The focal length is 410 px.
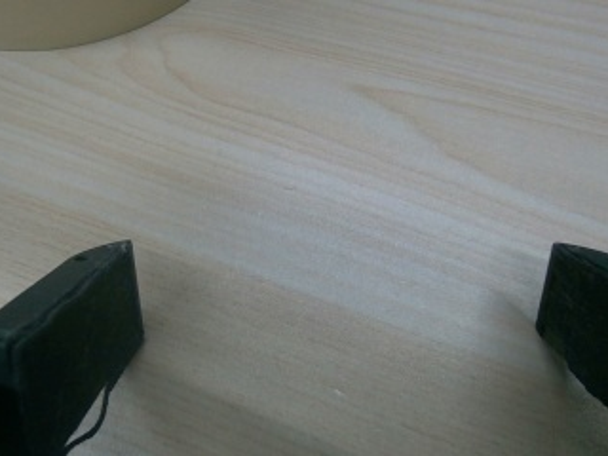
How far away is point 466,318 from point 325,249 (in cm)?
3.7

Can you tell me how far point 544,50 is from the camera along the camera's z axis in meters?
0.14

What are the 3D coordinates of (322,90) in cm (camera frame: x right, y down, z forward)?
(0.6, -4.4, 13.1)

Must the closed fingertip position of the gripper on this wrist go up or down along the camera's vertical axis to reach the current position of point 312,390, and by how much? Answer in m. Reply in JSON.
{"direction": "down", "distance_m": 0.029}

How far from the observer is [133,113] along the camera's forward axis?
126mm

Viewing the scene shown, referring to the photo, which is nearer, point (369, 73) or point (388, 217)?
point (388, 217)

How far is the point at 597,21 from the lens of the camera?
0.479ft

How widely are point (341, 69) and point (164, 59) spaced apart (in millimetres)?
59

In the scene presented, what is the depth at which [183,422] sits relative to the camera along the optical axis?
8.7 cm

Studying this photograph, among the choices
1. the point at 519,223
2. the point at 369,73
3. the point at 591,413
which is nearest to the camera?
the point at 591,413

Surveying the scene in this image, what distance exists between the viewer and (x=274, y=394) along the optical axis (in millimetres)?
90

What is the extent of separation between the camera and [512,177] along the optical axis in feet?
0.38

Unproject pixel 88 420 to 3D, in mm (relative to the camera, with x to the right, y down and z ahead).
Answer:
(-45, 40, 85)

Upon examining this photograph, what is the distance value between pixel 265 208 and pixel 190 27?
0.260ft

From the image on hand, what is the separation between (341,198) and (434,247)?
1.08 inches

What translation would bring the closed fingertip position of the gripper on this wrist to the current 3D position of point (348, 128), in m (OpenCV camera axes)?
(0.006, -0.036, 0.011)

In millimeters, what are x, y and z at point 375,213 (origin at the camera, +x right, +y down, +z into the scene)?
(19, -4, 110)

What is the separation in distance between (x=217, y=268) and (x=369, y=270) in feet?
0.12

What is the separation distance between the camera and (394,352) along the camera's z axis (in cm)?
9.4

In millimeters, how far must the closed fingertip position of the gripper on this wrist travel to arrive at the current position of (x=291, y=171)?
25

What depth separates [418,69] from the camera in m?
0.14

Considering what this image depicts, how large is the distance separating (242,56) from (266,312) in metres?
0.09

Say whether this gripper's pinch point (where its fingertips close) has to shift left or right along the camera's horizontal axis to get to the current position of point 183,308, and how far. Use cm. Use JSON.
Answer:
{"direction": "left", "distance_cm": 3.6}

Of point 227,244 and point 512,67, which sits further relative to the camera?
point 512,67

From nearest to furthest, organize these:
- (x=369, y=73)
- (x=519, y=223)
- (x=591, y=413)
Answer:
1. (x=591, y=413)
2. (x=519, y=223)
3. (x=369, y=73)

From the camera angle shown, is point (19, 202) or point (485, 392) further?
point (19, 202)

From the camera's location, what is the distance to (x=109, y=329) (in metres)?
0.07
